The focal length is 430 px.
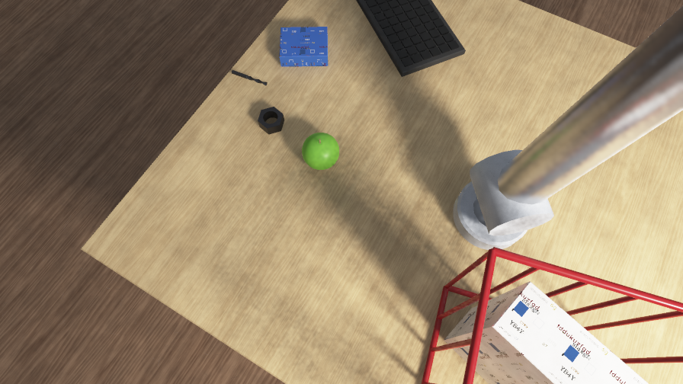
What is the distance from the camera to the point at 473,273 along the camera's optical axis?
65.0cm

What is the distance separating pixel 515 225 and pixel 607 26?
5.019ft

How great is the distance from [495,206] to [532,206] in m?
0.044

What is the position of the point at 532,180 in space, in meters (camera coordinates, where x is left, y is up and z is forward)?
(-0.223, 0.014, 0.504)

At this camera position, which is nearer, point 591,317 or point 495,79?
point 591,317

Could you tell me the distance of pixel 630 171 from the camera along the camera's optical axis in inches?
28.12

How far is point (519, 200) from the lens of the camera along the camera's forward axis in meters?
0.544

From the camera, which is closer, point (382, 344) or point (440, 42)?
point (382, 344)

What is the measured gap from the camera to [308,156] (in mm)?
675

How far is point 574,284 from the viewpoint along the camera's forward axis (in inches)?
17.93

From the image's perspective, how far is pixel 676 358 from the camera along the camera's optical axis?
42.0cm

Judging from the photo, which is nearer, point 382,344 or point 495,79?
point 382,344

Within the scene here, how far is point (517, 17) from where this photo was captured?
840 mm

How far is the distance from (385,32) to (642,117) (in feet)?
1.711

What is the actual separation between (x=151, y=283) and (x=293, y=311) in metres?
0.218

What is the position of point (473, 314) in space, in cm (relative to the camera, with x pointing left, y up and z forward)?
(-17.4, -16.1, 56.7)

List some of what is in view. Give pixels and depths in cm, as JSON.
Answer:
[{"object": "nut", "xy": [270, 114], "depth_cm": 74.3}, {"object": "box", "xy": [303, 46], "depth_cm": 77.6}]

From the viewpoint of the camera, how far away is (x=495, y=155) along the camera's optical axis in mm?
576
